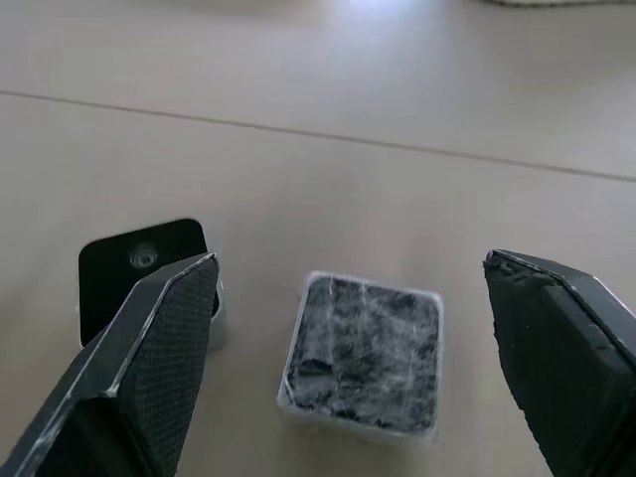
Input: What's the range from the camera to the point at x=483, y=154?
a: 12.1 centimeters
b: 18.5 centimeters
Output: b
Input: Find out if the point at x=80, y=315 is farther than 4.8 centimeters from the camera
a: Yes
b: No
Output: a
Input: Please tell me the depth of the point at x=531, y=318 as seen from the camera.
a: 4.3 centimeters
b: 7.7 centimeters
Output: b
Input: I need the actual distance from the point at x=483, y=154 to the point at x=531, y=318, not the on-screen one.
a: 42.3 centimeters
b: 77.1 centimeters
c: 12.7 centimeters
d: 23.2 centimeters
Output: c
